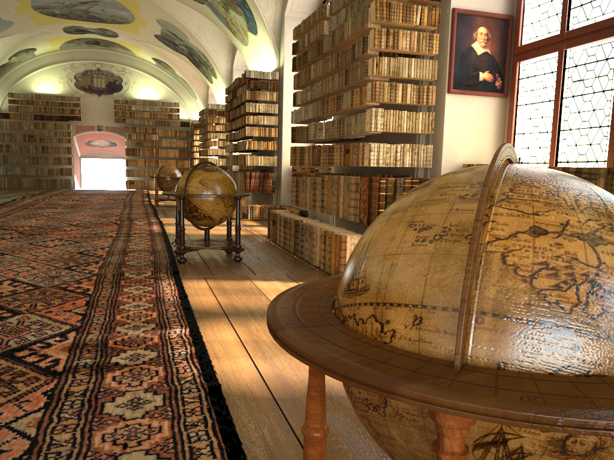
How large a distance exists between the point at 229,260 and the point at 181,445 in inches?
212

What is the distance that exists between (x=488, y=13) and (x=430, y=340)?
6483 millimetres

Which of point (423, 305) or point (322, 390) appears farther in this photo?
point (322, 390)

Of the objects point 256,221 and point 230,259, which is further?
point 256,221

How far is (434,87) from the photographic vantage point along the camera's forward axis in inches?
255

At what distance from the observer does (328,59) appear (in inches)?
306

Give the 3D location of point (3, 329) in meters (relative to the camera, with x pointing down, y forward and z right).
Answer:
(0.71, 4.26, -2.44)

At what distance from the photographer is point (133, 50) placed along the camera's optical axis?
27581 mm

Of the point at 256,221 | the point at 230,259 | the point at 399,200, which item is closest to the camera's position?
the point at 399,200

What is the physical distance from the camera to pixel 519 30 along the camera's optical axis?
6.47 meters

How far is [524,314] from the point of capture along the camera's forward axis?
1045 millimetres

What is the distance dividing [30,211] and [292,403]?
13.9m

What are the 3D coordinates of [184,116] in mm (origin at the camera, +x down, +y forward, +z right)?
(-7073, 30262, -6946)

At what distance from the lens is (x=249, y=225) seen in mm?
12664

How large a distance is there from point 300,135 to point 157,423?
23.0 ft

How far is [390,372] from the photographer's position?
1005mm

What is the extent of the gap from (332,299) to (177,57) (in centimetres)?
2752

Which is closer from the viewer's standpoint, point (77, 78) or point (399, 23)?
point (399, 23)

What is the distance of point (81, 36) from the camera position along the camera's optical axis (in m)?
25.7

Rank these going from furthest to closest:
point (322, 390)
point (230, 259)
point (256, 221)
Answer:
point (256, 221), point (230, 259), point (322, 390)

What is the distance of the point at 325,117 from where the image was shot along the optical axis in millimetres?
8358

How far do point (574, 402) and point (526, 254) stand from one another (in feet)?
1.02

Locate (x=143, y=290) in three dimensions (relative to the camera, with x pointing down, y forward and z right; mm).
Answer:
(535, 5730, -1767)
